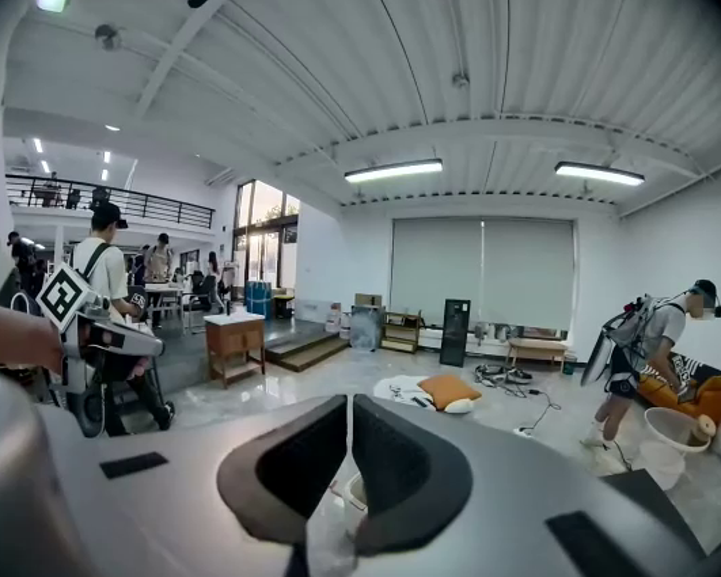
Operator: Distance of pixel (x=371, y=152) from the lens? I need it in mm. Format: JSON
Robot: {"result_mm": 2128}
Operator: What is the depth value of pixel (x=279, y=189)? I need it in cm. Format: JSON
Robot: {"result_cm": 284.7}
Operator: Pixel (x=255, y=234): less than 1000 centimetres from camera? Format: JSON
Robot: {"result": true}
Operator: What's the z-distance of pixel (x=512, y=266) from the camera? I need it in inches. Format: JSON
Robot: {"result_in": 126.9}
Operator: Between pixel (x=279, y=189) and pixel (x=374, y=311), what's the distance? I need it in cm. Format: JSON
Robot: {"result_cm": 251.2}
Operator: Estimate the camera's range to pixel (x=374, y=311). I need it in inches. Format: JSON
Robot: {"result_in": 140.8}
